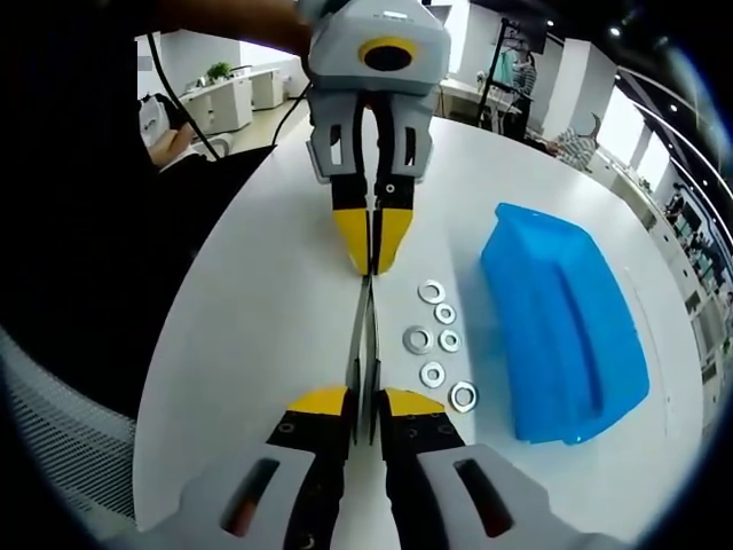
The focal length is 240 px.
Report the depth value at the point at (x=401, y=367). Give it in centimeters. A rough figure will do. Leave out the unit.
13
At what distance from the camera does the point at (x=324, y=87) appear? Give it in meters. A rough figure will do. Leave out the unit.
0.11
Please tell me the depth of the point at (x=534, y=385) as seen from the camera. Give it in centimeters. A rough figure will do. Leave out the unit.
10
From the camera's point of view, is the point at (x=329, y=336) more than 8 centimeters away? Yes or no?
yes
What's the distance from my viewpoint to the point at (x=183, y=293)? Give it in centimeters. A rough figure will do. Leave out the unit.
15
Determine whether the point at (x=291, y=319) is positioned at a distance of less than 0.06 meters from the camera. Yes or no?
no
